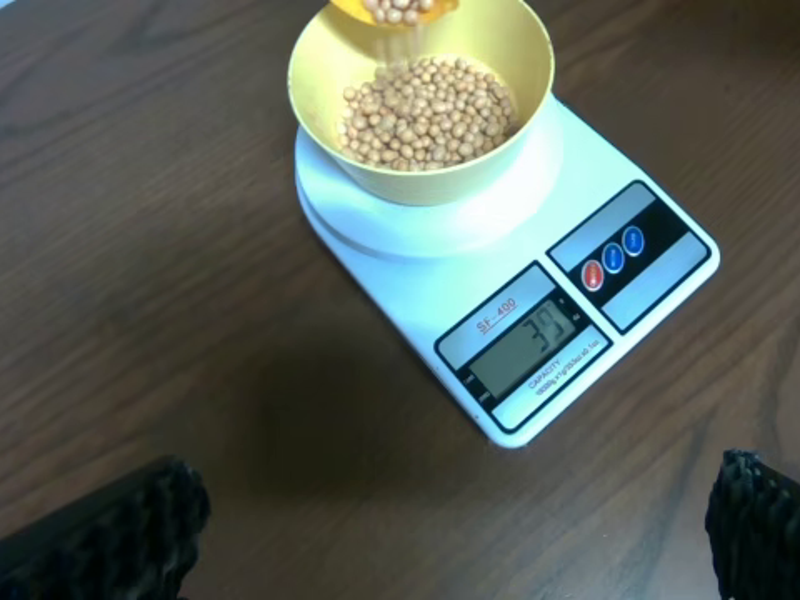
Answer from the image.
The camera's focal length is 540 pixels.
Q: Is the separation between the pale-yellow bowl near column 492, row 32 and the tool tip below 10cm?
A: no
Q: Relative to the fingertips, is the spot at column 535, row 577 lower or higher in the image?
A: lower
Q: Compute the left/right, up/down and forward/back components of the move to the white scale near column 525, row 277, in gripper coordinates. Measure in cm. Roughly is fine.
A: right: 3cm; down: 3cm; forward: 17cm
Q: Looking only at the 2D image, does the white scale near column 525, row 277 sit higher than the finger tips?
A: yes
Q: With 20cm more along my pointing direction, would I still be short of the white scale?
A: no
